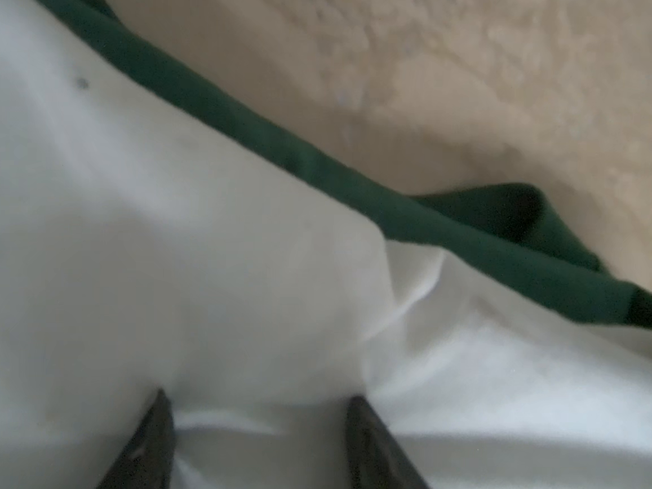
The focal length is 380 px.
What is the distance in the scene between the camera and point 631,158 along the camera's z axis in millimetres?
147

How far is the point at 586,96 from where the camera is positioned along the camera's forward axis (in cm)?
13.8

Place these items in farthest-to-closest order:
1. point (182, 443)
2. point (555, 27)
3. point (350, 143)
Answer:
point (555, 27)
point (350, 143)
point (182, 443)

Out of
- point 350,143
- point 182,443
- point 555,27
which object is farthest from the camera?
point 555,27

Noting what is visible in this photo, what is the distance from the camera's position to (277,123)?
100 millimetres

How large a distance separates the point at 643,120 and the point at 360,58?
10.6 centimetres

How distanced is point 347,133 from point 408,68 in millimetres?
27

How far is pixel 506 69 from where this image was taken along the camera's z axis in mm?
125

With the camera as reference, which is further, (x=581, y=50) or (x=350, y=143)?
(x=581, y=50)

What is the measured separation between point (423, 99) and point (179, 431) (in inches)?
4.18

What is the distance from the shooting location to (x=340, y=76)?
0.347 ft

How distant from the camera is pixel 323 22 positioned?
10.2 centimetres

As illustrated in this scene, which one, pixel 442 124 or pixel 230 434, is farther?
pixel 442 124

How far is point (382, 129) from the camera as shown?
112 mm

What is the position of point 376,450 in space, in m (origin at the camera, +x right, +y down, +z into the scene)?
(0.009, 0.037, 0.081)

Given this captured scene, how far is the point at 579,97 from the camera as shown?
137 millimetres

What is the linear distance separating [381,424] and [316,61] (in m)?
0.086

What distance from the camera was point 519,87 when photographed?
12.8 cm

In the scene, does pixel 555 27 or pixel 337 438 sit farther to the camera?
pixel 555 27

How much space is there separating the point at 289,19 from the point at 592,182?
113mm

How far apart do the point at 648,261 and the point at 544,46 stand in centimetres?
8.0

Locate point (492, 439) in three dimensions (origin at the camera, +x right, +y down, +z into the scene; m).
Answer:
(0.039, 0.044, 0.107)

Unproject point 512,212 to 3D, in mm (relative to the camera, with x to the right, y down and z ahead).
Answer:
(56, -10, 128)
